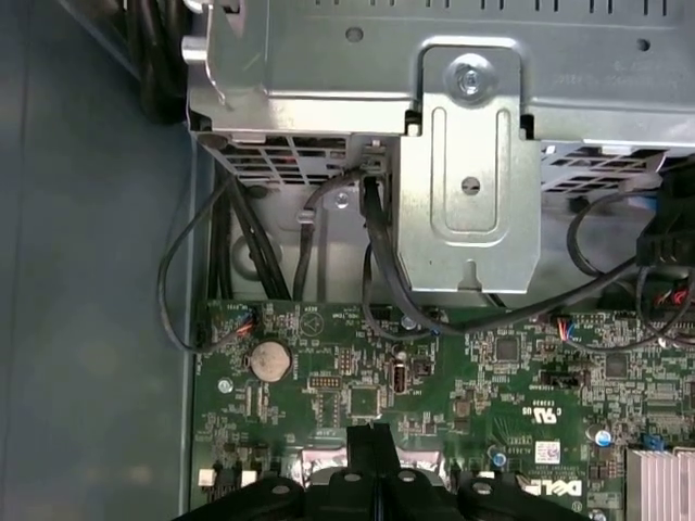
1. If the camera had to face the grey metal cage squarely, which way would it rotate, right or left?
right
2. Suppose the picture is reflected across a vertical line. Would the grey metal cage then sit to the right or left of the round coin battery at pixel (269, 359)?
left
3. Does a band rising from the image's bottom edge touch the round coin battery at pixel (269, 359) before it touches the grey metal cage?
yes
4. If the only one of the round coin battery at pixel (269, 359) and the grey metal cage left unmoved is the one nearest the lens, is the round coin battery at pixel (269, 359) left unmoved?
no
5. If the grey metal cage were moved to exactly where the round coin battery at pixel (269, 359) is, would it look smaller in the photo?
yes
